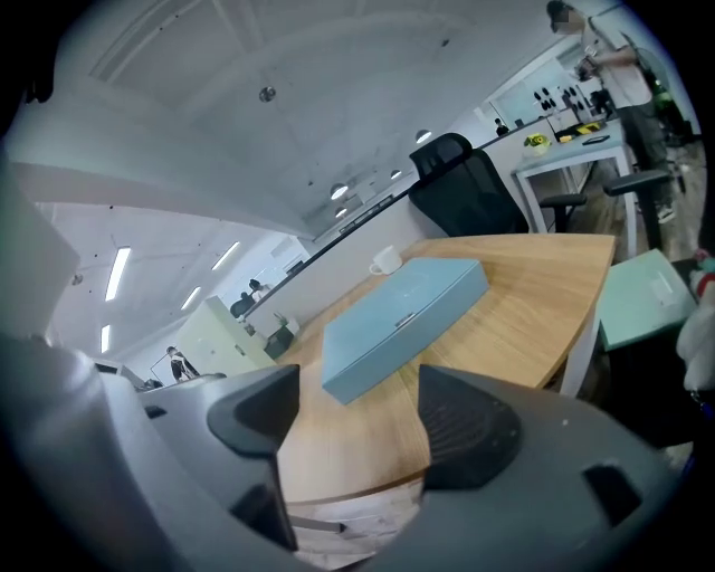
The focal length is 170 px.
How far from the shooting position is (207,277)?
14.799 feet

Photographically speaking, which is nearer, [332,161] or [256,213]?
[256,213]

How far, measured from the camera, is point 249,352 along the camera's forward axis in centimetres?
38.8

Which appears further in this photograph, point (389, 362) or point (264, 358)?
point (264, 358)

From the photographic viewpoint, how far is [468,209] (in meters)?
0.694

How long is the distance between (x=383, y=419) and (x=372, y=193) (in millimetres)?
7375

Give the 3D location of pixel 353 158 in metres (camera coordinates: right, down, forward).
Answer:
(-0.128, -3.836, 4.495)

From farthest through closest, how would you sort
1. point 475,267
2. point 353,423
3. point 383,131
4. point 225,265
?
point 225,265 → point 383,131 → point 475,267 → point 353,423

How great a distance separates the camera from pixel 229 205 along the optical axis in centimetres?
160.8

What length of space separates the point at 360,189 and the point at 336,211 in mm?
1325

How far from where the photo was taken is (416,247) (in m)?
0.764

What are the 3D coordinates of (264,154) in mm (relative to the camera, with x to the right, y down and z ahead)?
(-1851, -2528, 2596)

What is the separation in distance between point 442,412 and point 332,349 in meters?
0.275

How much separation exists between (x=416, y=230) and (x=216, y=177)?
2.414 meters

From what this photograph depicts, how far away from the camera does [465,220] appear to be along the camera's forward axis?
0.707 m

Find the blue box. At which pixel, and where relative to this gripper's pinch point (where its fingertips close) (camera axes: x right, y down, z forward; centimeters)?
(400, 316), offset (7.5, 0.2, 15.3)

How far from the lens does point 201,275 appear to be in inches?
174.51

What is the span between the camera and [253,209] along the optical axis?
223.4cm
